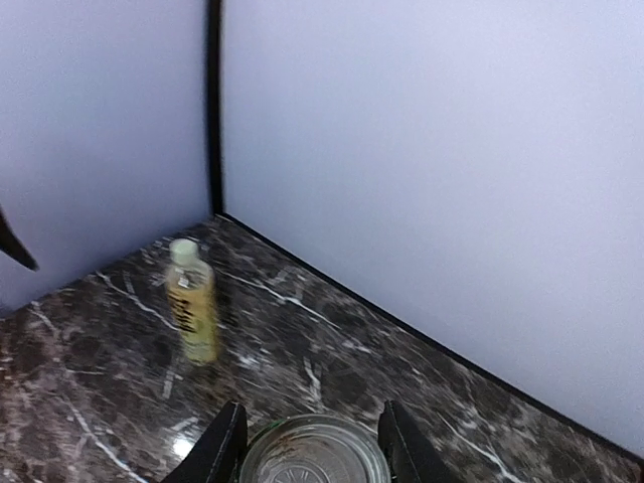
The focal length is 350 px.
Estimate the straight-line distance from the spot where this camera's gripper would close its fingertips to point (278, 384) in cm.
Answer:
42.8

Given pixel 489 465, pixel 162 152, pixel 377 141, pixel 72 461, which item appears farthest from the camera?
pixel 162 152

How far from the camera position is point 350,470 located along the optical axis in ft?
0.277

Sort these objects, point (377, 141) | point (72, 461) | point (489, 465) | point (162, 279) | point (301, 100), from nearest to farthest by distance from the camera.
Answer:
1. point (72, 461)
2. point (489, 465)
3. point (377, 141)
4. point (301, 100)
5. point (162, 279)

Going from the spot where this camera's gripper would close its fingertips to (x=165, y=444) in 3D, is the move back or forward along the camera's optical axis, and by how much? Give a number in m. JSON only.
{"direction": "forward", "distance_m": 0.288}

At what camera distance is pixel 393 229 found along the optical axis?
1.884ft

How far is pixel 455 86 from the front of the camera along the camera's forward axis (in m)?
0.411

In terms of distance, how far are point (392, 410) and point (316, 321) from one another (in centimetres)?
52.6

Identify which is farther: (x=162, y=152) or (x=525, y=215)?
(x=162, y=152)

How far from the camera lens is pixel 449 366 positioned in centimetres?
53.2

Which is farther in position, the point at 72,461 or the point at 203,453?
the point at 72,461

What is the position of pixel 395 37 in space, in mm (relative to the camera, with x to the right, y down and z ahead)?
(123, -300, 435)

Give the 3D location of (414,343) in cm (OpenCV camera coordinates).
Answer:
(17.9, 17.8, 57.1)

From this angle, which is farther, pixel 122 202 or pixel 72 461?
pixel 122 202

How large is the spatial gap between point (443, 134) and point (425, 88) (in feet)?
0.236

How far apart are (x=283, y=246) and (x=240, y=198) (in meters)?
0.166

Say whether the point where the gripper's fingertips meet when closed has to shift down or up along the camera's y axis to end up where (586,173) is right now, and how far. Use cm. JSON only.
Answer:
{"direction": "up", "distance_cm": 13.9}

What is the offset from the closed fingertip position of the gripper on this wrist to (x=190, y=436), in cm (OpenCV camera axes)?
(-16.6, 21.1, 30.4)

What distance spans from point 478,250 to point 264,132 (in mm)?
479

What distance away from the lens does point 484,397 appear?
0.477 meters

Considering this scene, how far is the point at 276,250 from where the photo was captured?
762 mm

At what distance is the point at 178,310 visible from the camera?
425 millimetres

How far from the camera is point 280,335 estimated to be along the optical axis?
1.861 feet

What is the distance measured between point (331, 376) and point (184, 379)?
8.93 inches

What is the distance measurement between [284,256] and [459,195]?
40.1 cm

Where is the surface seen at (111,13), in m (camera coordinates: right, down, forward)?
(-0.382, -0.435, 0.477)

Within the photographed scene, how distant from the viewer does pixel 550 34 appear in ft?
0.972
